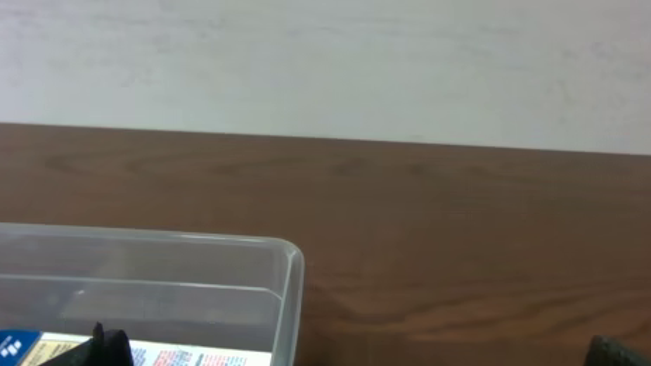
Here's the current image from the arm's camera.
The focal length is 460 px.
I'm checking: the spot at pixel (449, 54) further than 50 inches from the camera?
nope
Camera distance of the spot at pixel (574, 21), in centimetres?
around 52.7 centimetres
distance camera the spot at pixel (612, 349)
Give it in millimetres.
around 81 millimetres
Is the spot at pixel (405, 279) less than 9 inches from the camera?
nope
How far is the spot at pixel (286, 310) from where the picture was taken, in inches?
around 8.2 inches
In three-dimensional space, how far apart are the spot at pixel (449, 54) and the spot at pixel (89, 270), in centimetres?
around 45.5 centimetres
